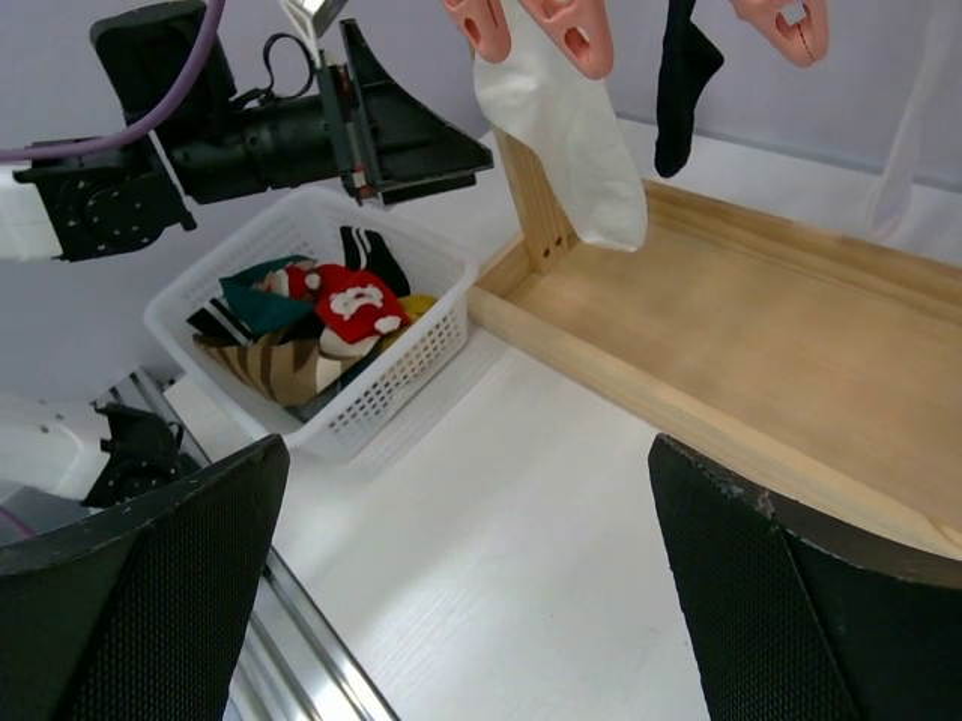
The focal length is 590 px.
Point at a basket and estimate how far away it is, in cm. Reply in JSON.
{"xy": [302, 224], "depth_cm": 75.8}
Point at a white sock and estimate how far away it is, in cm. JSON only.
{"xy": [890, 202], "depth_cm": 58.9}
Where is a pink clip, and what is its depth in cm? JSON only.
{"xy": [576, 23], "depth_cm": 21.6}
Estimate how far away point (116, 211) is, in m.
0.365
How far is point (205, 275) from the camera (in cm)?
70.3
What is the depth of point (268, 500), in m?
0.136
